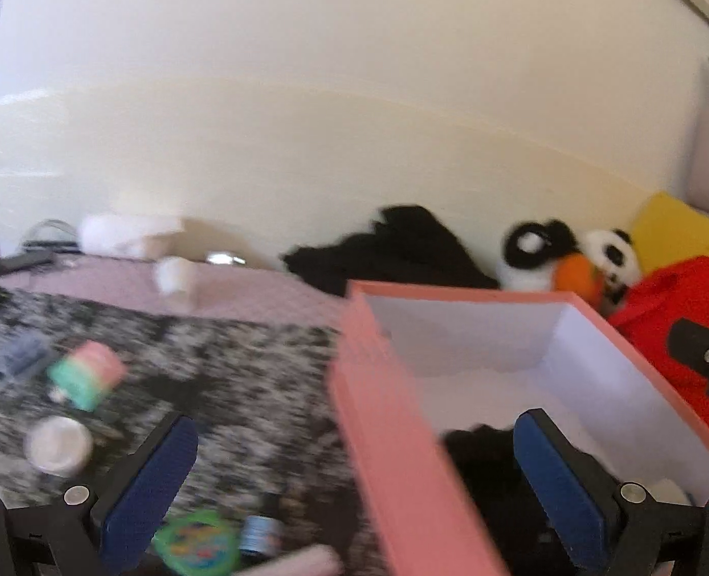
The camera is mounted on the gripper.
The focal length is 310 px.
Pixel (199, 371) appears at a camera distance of 0.368 m.
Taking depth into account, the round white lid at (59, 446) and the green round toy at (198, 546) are 0.156 m apart.
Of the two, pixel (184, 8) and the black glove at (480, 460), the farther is pixel (184, 8).
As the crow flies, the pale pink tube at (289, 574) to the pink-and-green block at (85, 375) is 0.287 m.
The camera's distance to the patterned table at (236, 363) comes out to 0.389 m.
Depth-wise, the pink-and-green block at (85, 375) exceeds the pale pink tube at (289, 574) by 0.118 m.
